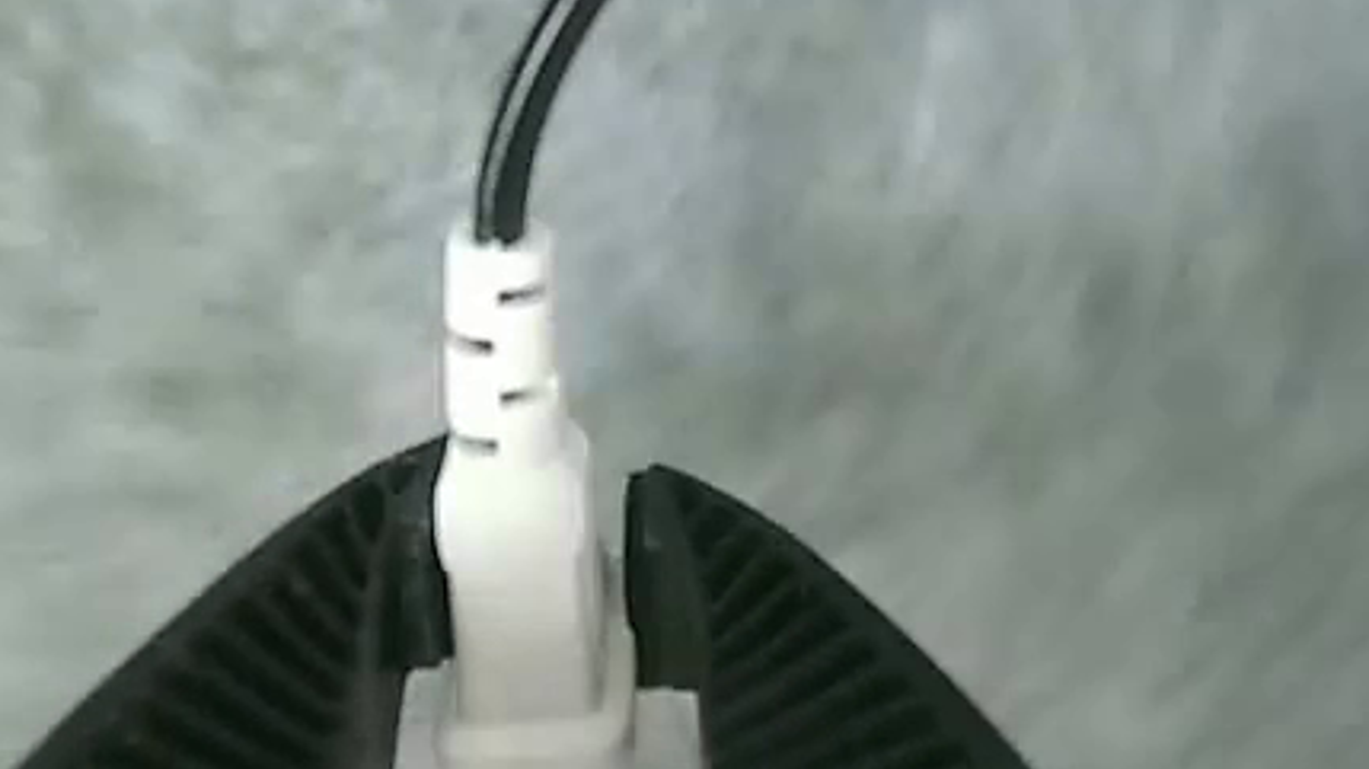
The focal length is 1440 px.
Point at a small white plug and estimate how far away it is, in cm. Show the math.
Position in the image: (534, 729)
Opposite edges: (442, 564), (608, 561)
Apparent size = sqrt((608 - 442)**2 + (564 - 561)**2) = 166 px
True size ~ 1.4 cm
Distance from the camera = focal length * true size / apparent size = 1440 * 1.4 / 166 = 12.1 cm
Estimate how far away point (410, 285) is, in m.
0.140
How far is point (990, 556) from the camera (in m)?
0.155
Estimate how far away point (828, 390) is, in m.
0.146
